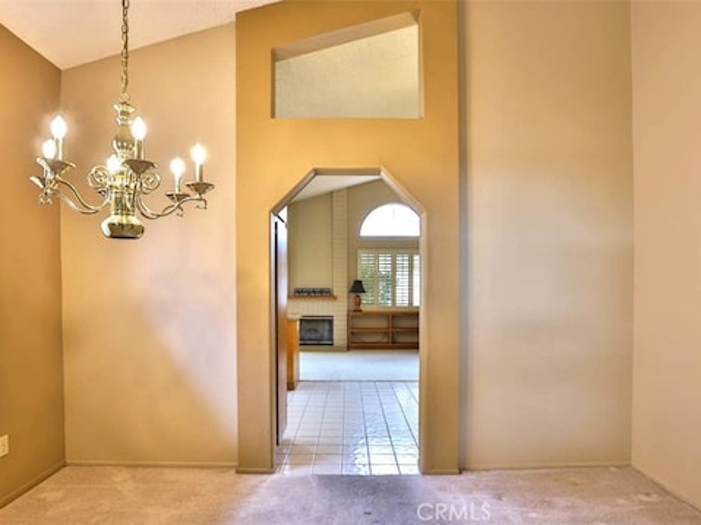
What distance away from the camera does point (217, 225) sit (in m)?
3.21

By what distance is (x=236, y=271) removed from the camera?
3176 millimetres

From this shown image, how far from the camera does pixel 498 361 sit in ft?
10.5

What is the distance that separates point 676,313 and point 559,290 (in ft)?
2.32

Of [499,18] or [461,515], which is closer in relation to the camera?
[461,515]

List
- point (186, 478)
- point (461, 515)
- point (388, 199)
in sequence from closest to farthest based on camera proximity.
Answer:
point (461, 515) → point (186, 478) → point (388, 199)

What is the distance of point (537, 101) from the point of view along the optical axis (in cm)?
320

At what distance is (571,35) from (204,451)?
403 centimetres

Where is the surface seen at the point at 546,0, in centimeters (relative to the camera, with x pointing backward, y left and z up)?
(-322, -144, 192)

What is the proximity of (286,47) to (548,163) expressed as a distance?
6.79 ft

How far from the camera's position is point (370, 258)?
29.5 ft

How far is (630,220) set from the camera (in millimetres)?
3165

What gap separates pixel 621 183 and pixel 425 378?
201 cm

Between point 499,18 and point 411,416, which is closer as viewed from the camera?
point 499,18

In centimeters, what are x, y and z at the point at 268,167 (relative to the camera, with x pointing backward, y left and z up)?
(-316, 58, 67)

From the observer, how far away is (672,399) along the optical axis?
2811mm

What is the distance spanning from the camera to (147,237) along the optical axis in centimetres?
322

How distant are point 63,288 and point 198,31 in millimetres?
2082

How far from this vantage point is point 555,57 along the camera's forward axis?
10.5ft

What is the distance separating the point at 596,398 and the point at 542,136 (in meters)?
1.95

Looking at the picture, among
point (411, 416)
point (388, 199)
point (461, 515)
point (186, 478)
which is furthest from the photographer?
point (388, 199)

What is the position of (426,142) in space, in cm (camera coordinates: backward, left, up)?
(-313, -54, 85)
